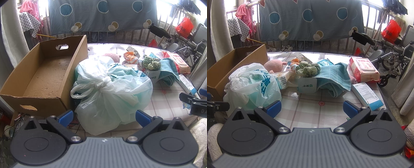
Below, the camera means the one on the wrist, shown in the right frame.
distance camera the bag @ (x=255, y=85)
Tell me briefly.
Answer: It's 7.5 in away.
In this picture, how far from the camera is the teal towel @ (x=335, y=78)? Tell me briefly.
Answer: Somewhere near 12.4 in.
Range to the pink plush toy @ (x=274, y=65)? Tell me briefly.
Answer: Roughly 14.8 in.
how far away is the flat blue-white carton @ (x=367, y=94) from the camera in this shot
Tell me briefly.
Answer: 12.7 in, roughly.
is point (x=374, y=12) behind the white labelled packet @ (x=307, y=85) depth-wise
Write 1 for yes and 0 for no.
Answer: 1
